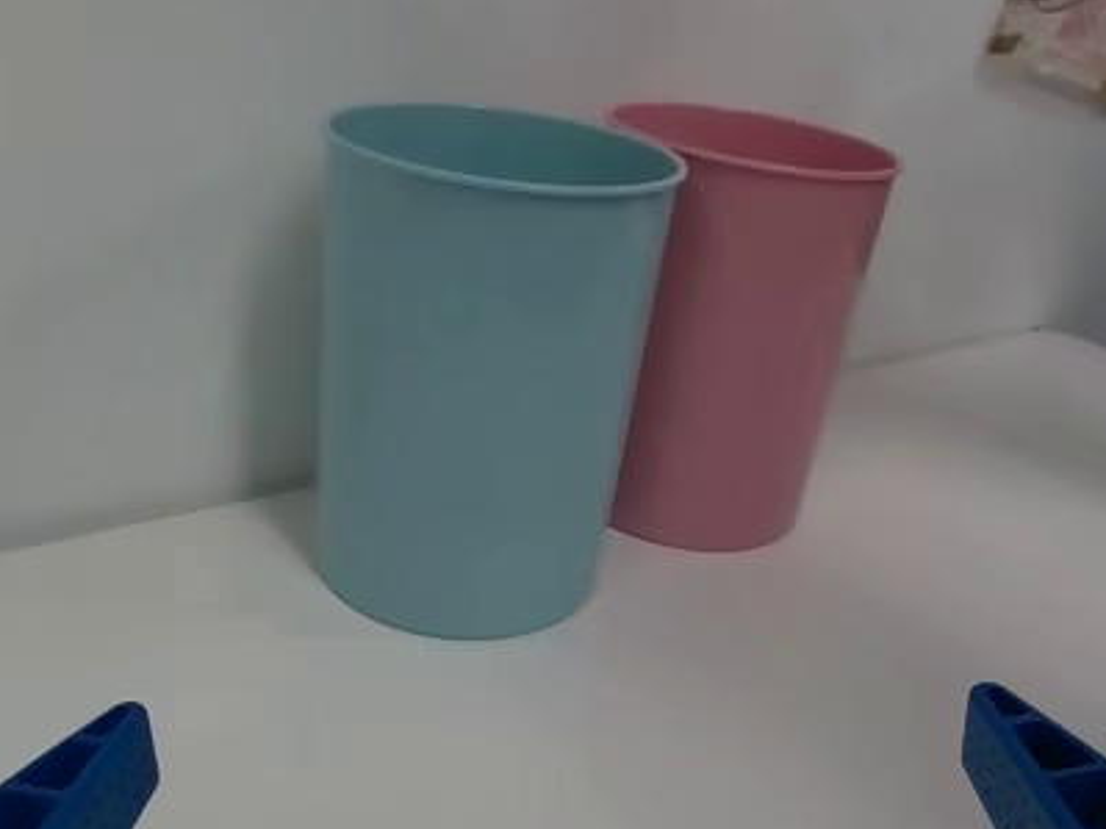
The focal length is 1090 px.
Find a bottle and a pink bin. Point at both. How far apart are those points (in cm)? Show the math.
Bottle: pixel (1079, 9), depth ~ 47.9 cm
Pink bin: pixel (766, 262), depth ~ 53.9 cm
Offset across the image ~ 16.5 cm
Depth offset = 53.9 - 47.9 = 6.0 cm
Straight-line distance = sqrt(offset across the image**2 + depth offset**2) = sqrt(16.5**2 + 6.0**2) = 17.6 cm
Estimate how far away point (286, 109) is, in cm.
53.4
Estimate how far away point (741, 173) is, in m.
0.522
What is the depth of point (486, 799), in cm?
41.1
